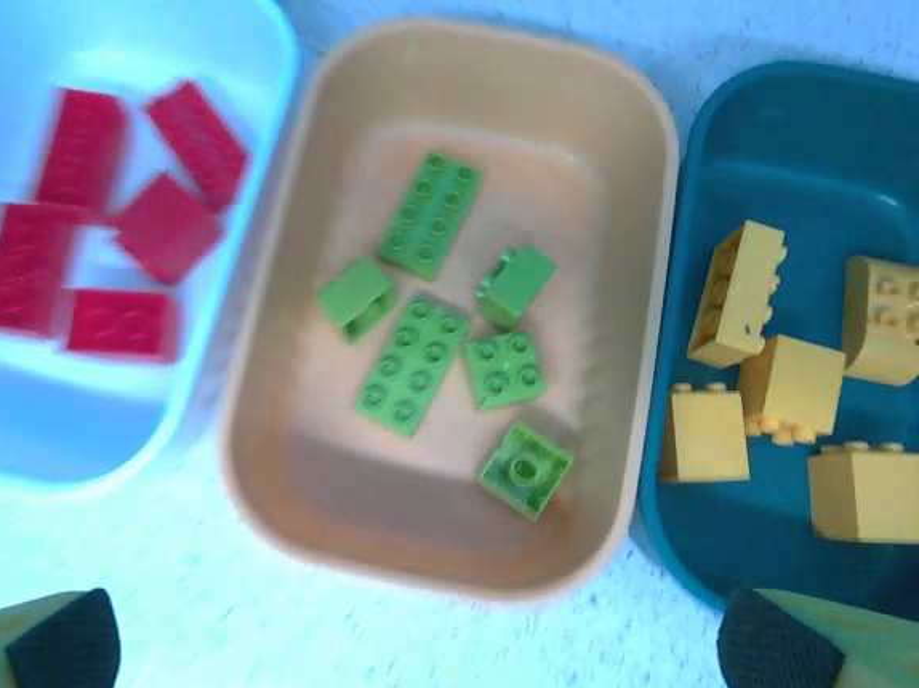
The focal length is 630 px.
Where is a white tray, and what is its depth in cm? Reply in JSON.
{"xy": [55, 431], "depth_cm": 30.4}
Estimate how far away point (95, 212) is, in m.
0.310
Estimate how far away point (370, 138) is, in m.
0.326
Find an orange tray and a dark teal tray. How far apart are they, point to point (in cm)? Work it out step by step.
Orange tray: pixel (377, 530), depth ≈ 29.6 cm
Dark teal tray: pixel (695, 544), depth ≈ 29.7 cm
Offset across the image ≈ 15.2 cm
Depth offset = 29.7 - 29.6 = 0.1 cm
Distance = √(offset across the image² + depth offset²) = √(15.2² + 0.1²) = 15.2 cm
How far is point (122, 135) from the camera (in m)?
0.321
